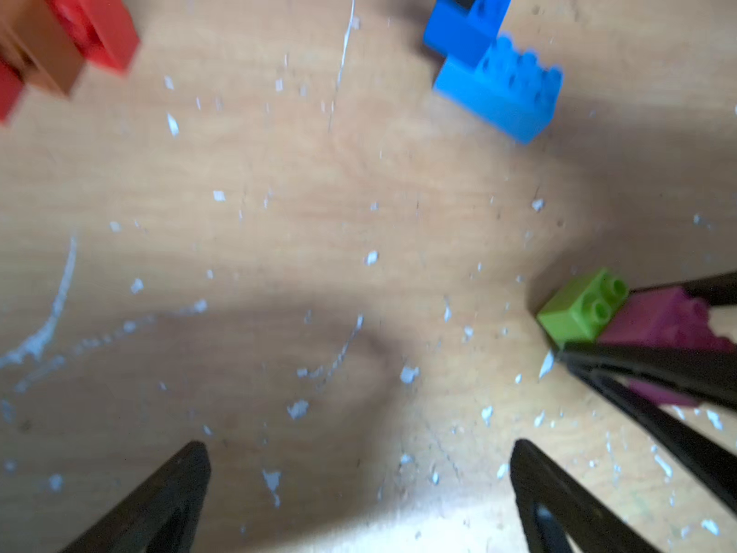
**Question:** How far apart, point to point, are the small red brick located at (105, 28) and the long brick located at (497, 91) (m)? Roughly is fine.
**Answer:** Close to 0.18 metres.

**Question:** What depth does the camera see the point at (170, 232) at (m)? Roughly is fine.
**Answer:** Somewhere near 0.13 metres.

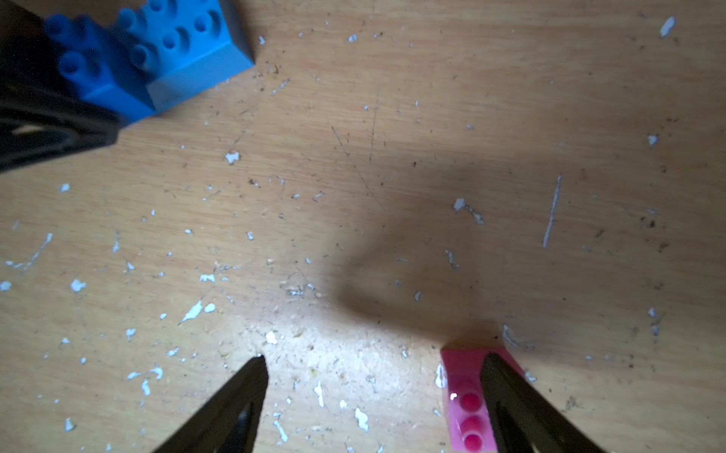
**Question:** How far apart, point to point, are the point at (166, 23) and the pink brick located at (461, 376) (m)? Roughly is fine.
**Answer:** Close to 0.19 metres.

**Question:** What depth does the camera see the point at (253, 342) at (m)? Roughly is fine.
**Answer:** Somewhere near 0.14 metres.

